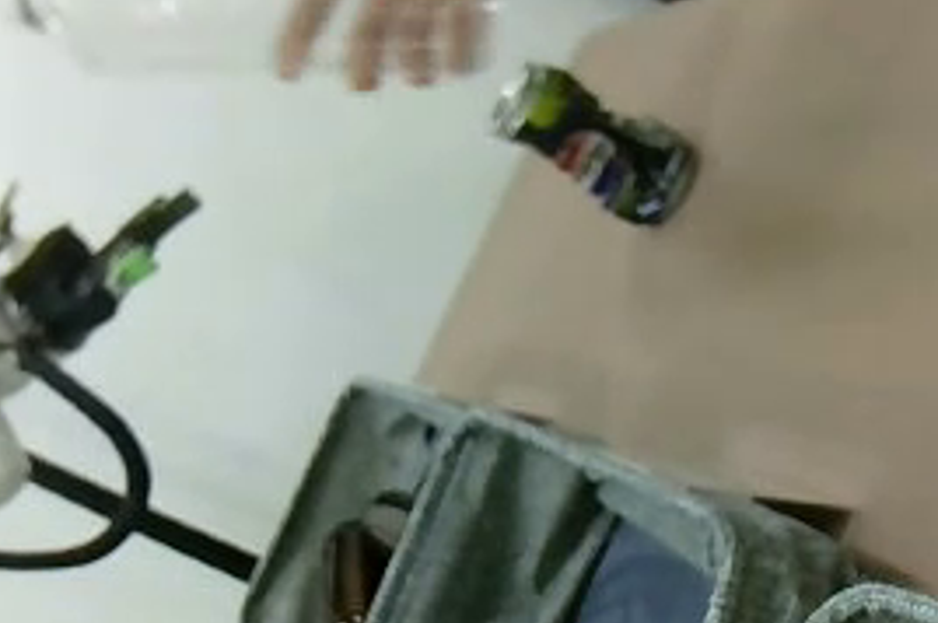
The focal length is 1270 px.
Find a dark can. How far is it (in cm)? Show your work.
Location: (600, 152)
Opposite edges: (517, 88), (683, 199)
Size in the image = √((683 - 517)² + (199 - 88)²) = 200 px
Physical size ≈ 12.9 cm
Depth = focal length × physical size / size in the image = 1270 × 12.9 / 200 = 81.9 cm
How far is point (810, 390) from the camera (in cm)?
59.0
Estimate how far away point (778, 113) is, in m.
0.740
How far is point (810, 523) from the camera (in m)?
0.539
